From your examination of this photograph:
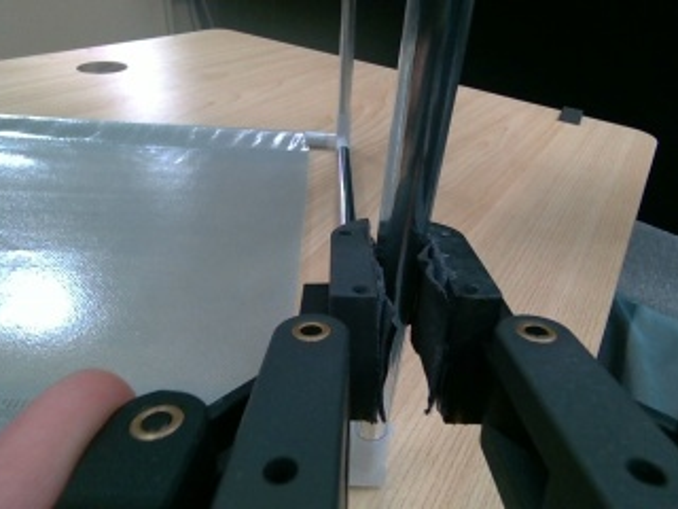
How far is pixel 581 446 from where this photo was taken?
52 mm

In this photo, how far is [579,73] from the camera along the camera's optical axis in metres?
0.949

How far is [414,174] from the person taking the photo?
0.087 m

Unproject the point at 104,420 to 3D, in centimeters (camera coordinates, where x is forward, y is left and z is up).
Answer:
(6.0, 3.1, -2.2)

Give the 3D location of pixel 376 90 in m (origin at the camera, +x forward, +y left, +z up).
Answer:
(0.487, -0.040, 0.174)

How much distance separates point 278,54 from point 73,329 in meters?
0.483

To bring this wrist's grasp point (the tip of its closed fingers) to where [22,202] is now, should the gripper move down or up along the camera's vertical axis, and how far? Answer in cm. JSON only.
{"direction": "up", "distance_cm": 3.2}

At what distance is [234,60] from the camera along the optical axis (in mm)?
542

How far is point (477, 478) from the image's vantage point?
0.150 meters

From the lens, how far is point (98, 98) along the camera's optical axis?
412 mm

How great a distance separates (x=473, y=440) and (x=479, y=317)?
10.3 cm

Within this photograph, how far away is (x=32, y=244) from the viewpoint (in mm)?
235

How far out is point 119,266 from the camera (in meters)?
0.225

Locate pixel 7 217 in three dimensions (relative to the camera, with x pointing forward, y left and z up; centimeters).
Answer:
(25.3, 18.1, 2.0)

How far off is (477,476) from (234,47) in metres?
0.584

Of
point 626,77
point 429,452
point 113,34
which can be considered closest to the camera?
point 429,452

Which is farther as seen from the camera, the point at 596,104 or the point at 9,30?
the point at 9,30

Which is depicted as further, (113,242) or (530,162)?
(530,162)

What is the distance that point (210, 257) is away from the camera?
236 millimetres

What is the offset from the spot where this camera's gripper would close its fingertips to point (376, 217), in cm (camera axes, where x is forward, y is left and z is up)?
(16.5, -1.1, 2.4)

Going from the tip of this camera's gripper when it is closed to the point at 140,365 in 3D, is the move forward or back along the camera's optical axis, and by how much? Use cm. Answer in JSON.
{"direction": "forward", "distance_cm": 6.6}

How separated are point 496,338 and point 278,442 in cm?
3.9

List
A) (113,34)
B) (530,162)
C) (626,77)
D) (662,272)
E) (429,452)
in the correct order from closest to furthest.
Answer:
(429,452), (530,162), (626,77), (662,272), (113,34)

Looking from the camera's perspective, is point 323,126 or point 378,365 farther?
point 323,126

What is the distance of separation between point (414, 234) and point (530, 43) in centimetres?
103.9

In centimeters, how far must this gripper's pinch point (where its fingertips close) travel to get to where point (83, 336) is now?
14.3

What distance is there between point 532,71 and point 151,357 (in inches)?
40.69
